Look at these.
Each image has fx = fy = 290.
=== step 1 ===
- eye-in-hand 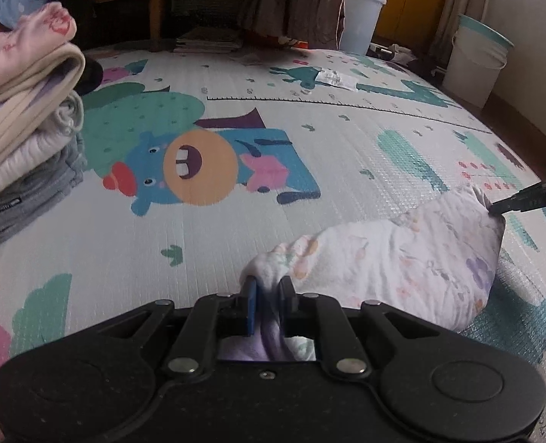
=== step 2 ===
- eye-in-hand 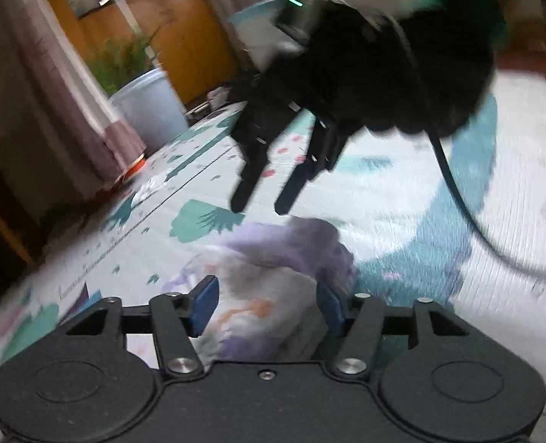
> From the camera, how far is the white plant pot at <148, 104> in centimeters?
113.1
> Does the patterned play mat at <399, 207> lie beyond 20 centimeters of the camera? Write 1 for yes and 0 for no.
1
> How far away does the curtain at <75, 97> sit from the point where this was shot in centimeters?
58.0
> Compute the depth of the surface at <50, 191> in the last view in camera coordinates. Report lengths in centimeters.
103.9
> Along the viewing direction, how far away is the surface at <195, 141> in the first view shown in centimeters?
39.6
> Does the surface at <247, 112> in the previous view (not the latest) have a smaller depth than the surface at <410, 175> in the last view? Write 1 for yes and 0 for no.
0
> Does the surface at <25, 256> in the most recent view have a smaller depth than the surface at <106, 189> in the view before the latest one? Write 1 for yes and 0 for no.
0
